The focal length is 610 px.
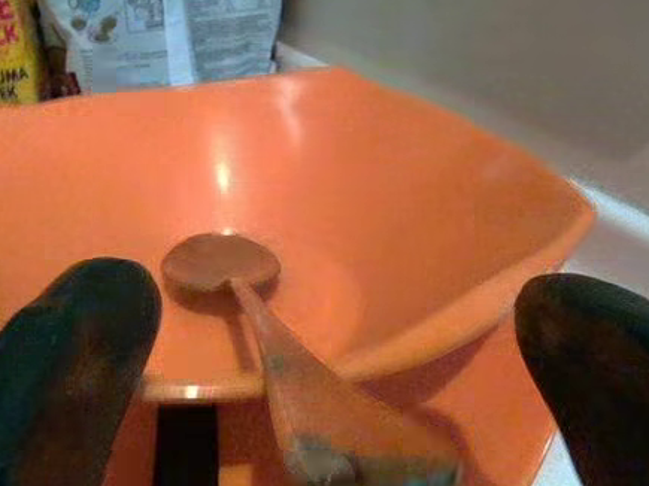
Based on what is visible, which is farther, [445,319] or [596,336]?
[445,319]

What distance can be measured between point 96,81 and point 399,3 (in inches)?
7.37

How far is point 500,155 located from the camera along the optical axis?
0.203m

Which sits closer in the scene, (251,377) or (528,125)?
(251,377)

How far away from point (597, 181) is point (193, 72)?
25.8cm

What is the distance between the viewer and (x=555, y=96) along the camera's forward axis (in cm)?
24.5

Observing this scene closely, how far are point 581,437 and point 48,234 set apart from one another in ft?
0.576

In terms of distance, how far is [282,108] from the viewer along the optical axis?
25.9 centimetres

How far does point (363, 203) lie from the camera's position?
23.2 centimetres

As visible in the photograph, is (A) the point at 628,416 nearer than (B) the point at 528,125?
Yes

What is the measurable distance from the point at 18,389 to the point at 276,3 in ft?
1.237

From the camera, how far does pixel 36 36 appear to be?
0.361m

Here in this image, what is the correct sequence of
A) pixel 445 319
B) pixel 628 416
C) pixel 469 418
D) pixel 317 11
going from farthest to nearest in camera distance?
pixel 317 11 → pixel 469 418 → pixel 445 319 → pixel 628 416

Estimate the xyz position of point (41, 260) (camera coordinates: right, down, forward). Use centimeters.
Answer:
(-9.2, 0.6, 19.2)

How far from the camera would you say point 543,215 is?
170 millimetres

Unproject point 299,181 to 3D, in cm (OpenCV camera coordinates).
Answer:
(-1.1, -2.5, 24.7)

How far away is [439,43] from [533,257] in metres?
0.183

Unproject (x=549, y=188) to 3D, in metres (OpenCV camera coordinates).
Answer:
(0.064, -0.016, 0.178)

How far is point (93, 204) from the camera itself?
0.223m

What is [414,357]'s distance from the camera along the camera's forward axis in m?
0.122

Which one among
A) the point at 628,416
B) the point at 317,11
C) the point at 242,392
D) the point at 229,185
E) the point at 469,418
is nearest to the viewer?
the point at 628,416

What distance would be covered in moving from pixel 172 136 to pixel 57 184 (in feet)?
0.172

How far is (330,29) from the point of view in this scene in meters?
0.385
